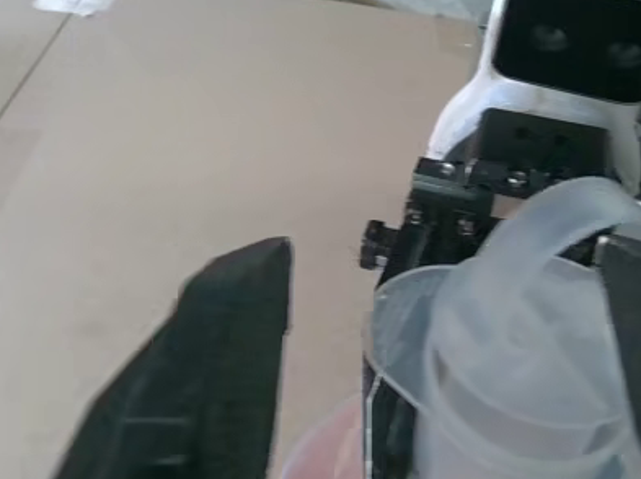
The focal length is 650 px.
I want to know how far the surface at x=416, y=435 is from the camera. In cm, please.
about 13.6 cm
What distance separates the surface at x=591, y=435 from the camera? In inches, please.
about 4.2 in
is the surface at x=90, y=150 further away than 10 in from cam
yes
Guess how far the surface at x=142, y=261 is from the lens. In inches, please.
about 13.7 in
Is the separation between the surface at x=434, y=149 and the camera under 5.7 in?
no
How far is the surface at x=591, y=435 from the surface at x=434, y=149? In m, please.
about 0.116 m
